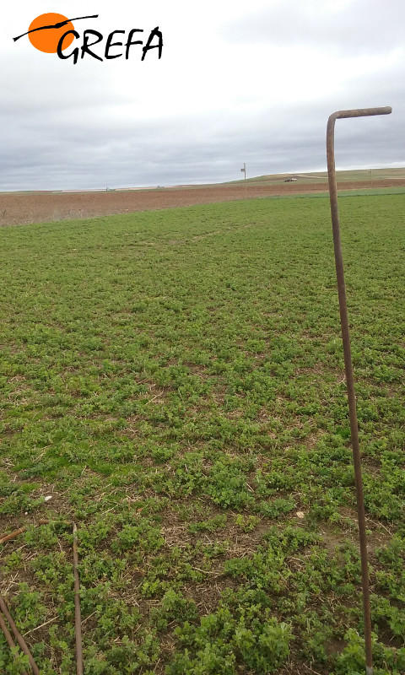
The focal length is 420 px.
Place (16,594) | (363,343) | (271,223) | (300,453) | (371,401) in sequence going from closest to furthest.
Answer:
(16,594), (300,453), (371,401), (363,343), (271,223)

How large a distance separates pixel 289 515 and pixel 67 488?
2218 mm

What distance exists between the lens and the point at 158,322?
355 inches

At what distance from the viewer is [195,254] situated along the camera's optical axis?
51.1 ft

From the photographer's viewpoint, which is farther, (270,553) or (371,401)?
(371,401)

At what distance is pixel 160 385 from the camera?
6383 millimetres

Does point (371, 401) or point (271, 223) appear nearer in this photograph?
point (371, 401)

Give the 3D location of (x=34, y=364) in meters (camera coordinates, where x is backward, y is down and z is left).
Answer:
(-7.00, 0.45, 2.77)

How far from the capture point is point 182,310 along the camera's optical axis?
9703 millimetres

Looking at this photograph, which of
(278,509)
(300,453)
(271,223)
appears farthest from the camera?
(271,223)

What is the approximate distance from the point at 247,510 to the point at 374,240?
1412 cm

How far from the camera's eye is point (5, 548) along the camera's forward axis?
3.62 meters

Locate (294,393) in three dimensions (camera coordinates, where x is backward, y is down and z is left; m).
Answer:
(-5.95, 0.79, -1.28)

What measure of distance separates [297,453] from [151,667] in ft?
8.41

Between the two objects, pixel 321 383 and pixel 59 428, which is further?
pixel 321 383

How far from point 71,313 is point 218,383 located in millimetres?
4560

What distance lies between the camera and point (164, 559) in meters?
3.44

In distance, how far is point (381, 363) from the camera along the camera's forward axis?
676 centimetres

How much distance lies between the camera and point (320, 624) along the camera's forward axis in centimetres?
285

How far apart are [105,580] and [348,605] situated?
5.92 feet

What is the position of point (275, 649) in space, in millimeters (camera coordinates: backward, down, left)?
(-2695, 1979, -463)

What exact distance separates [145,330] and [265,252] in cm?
790

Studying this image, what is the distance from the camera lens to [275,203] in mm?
30797
